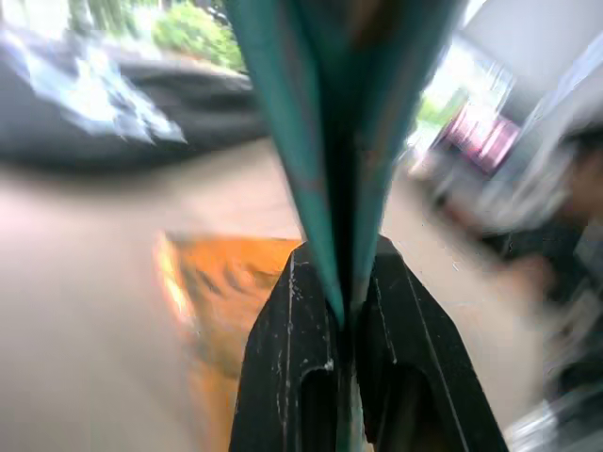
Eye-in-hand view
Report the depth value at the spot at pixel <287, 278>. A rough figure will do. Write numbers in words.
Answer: sixty-nine millimetres
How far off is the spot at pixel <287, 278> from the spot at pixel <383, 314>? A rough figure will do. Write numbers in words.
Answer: eighteen millimetres
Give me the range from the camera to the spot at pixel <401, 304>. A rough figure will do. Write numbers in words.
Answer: sixty-five millimetres
